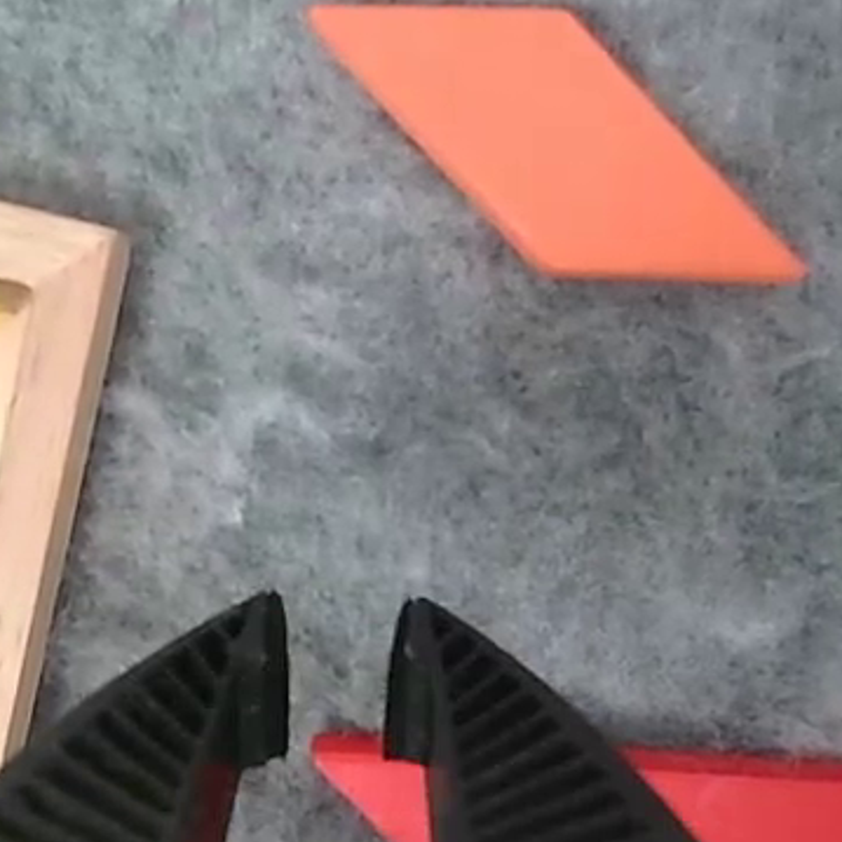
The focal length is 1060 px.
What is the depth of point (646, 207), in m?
0.14
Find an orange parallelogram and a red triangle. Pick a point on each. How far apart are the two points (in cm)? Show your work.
Orange parallelogram: pixel (559, 137), depth ≈ 14.3 cm
Red triangle: pixel (768, 829), depth ≈ 15.0 cm
Gap in the image plane ≈ 10.0 cm
Depth gap = 15.0 - 14.3 = 0.7 cm
Total distance = √(gap in the image plane² + depth gap²) = √(10.0² + 0.7²) = 10.0 cm
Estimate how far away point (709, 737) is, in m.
0.16
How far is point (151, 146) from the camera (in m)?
0.15
